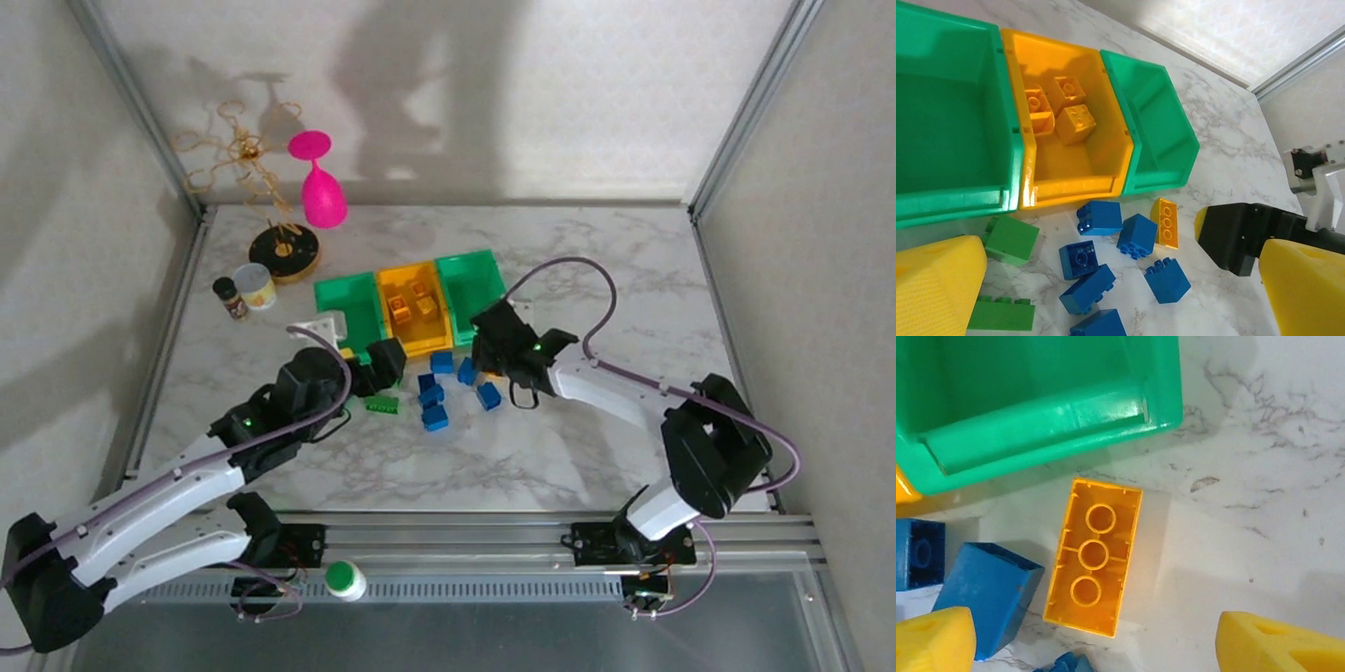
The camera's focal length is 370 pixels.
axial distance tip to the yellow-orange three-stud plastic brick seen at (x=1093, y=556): 6.5 centimeters.
